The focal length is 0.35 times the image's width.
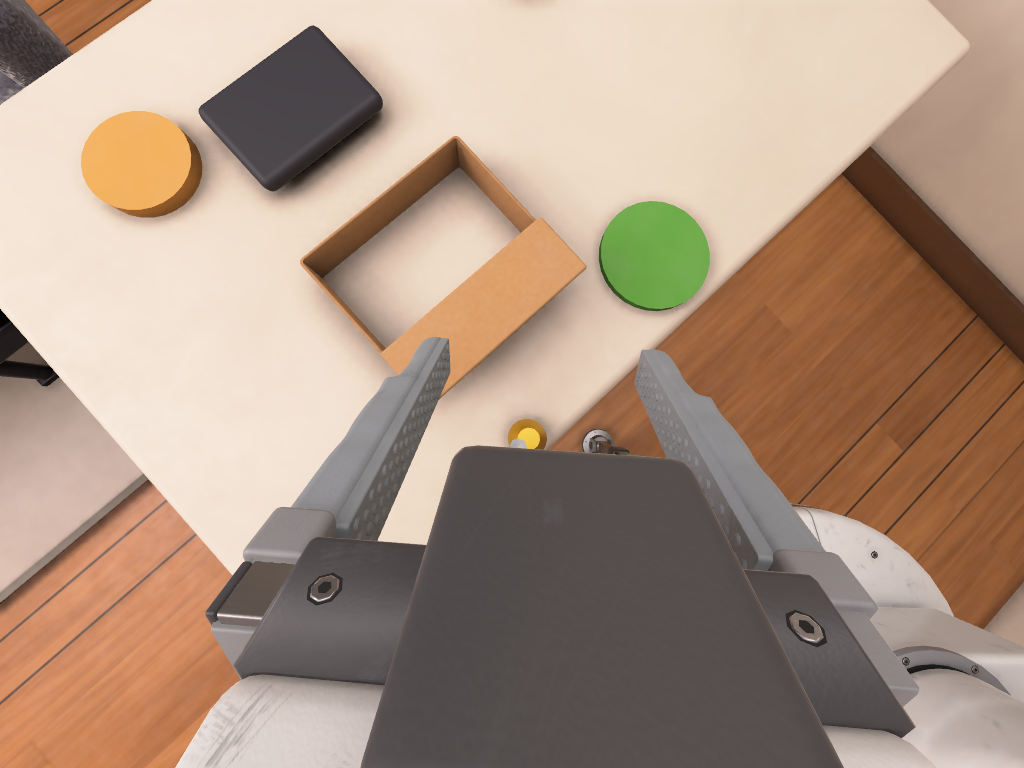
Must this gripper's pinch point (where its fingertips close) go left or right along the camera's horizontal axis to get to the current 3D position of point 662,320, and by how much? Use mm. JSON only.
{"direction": "right", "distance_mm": 136}

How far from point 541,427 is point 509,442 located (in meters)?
0.032

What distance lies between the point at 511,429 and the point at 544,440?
0.032 metres

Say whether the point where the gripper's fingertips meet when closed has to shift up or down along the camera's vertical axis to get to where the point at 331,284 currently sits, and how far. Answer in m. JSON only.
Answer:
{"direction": "up", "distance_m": 0.085}

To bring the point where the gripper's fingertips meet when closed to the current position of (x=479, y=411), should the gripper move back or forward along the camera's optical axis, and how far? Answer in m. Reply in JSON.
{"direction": "forward", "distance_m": 0.199}

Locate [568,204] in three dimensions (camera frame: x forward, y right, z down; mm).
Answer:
(389, 57, -180)

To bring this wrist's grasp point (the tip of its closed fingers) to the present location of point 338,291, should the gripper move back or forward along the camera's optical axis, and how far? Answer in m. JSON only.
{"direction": "forward", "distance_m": 0.201}

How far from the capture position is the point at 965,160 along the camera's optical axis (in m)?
1.080

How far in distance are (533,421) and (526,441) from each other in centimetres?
2.1

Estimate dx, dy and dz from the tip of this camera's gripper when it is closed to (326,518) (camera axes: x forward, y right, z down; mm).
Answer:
(-92, -50, 36)

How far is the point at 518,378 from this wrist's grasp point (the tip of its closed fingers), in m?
0.203

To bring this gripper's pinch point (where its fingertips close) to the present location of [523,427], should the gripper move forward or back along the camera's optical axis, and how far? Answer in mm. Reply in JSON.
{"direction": "forward", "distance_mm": 179}

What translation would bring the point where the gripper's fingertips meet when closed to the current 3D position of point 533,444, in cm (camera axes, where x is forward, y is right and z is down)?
(17.7, 0.6, 6.4)

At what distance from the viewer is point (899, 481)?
4.059ft

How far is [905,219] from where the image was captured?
126.9 cm

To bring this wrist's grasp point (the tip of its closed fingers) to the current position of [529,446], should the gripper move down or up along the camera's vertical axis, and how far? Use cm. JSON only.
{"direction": "down", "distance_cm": 6.6}

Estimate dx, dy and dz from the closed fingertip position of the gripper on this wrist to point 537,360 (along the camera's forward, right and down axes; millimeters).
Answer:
(206, 11, -13)

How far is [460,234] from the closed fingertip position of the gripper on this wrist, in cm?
26.1

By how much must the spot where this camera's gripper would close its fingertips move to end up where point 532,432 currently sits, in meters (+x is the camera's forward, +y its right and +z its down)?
(0.178, 0.005, 0.053)

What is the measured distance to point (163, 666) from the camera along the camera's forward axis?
1.073 metres
